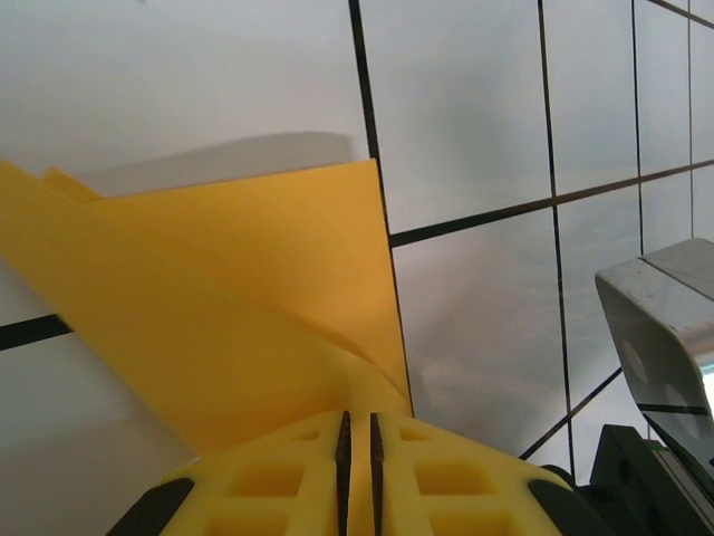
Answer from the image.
How far back from the lens is the point at [325, 316], in centimeters? Say it as you would aloud. Answer: eleven centimetres
From this vantage point, how far off is the point at [28, 514], in centimeters? Say it as you would aloud. Answer: eight centimetres
Next, the distance between the point at [437, 175] and the point at [343, 413]. Measure in centimeters. Say it as you would aloud. Answer: eight centimetres
closer one? the point at [512, 276] / the point at [437, 175] Answer: the point at [437, 175]
how far away is the point at [560, 209] from the camera in this shot
Measure in centimeters. Say it as you would aloud. Answer: nineteen centimetres
